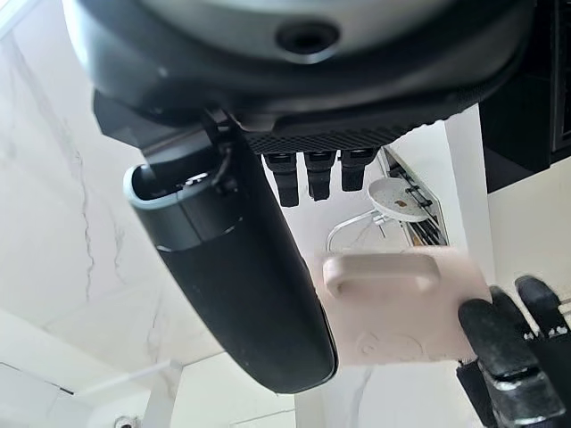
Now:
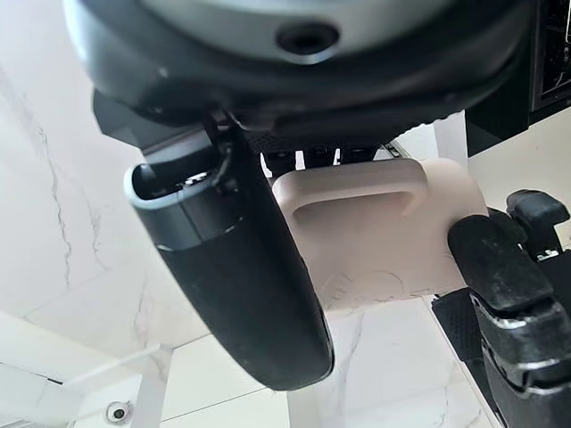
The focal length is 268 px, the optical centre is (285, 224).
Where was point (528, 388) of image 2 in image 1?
out of view
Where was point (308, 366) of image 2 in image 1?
on the gripper
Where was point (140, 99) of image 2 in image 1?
on the gripper
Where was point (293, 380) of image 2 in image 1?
on the gripper
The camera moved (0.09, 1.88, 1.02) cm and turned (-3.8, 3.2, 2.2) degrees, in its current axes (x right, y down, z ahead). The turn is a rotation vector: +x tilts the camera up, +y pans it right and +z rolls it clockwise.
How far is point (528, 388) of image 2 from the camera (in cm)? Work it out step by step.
Same point in image 1: out of view, so can't triangulate
Estimated depth ≈ 9.9 cm
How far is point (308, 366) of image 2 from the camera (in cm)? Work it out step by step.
Same point in image 1: it moves with the camera, so can't triangulate
Estimated depth ≈ 8.6 cm
